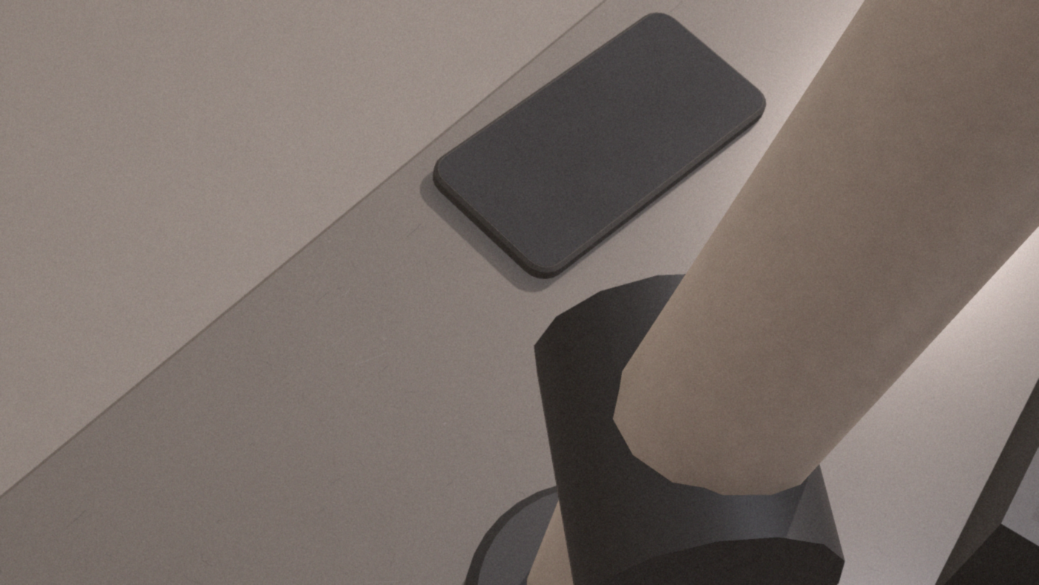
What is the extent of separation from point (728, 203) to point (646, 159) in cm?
4.0

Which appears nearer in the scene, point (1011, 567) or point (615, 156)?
point (1011, 567)

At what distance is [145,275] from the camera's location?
1575 mm

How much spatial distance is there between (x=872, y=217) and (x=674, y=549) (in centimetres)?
12.4

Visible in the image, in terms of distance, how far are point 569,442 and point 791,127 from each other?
13.7 centimetres

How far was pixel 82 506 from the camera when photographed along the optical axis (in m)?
0.61

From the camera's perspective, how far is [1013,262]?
2.401 ft

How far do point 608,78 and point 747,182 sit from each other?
356mm

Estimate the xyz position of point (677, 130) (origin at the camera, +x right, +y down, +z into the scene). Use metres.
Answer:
(0.068, -0.070, 0.732)

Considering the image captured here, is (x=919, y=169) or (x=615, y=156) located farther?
(x=615, y=156)

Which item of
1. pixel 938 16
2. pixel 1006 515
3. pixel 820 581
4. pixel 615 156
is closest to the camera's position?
pixel 938 16

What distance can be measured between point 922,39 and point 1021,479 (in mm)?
307

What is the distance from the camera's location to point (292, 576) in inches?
23.85

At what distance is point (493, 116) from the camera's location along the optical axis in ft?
2.40

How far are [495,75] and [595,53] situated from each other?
3.370 ft

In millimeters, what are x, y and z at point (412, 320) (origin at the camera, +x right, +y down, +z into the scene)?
(-42, 11, 670)

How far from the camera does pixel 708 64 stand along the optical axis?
0.75 meters

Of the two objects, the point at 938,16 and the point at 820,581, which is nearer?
the point at 938,16

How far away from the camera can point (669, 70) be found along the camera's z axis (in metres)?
0.75

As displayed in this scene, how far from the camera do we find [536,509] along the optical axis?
59.6 cm

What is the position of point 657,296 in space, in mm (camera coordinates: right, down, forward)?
(39, 1, 473)

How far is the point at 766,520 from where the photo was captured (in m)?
0.44

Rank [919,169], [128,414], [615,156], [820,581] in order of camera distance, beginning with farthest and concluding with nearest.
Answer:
[615,156]
[128,414]
[820,581]
[919,169]
